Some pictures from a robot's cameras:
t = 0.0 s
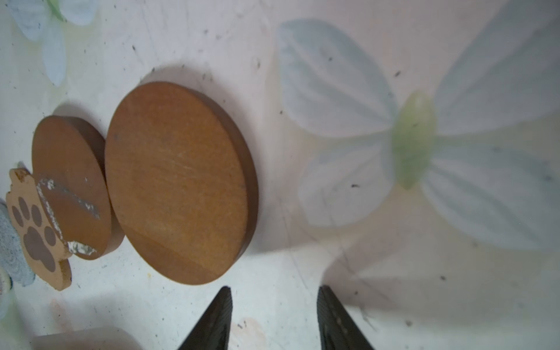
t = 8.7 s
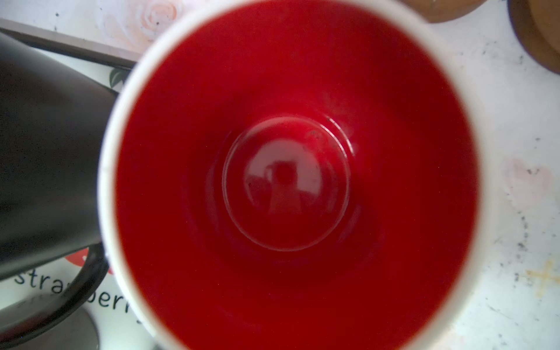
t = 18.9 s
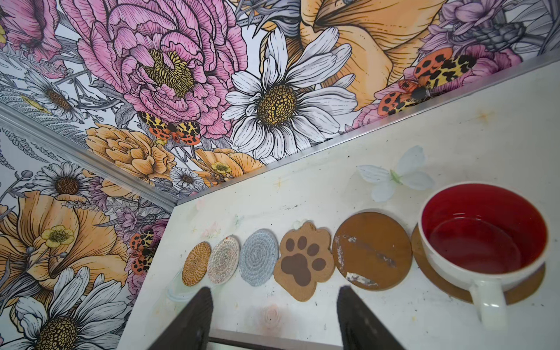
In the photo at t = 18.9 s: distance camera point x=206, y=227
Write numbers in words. Sixty centimetres.
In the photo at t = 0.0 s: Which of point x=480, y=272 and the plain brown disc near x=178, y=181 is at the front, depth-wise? Point x=480, y=272.
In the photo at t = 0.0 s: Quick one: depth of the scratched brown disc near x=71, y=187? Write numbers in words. Fifteen centimetres.
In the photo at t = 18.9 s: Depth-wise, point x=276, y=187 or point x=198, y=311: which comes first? Point x=198, y=311.
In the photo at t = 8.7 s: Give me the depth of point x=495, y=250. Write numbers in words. Fourteen centimetres.
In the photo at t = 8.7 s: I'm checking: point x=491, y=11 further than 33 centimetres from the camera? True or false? False.
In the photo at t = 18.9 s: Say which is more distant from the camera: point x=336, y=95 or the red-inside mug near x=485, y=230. Point x=336, y=95.
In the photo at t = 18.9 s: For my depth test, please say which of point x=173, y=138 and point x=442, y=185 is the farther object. Point x=173, y=138.
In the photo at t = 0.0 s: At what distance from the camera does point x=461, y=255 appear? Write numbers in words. Seven centimetres.
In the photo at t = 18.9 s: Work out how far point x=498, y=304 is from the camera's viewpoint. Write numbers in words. Sixteen centimetres.
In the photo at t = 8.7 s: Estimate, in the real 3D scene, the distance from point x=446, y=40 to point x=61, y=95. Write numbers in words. Twenty-one centimetres.
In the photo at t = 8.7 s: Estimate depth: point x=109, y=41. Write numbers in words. Fourteen centimetres.
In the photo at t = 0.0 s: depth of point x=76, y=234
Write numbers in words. Sixteen centimetres.
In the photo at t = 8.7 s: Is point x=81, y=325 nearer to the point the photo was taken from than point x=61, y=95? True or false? False.
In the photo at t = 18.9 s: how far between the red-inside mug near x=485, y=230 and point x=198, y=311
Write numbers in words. Thirty-one centimetres.
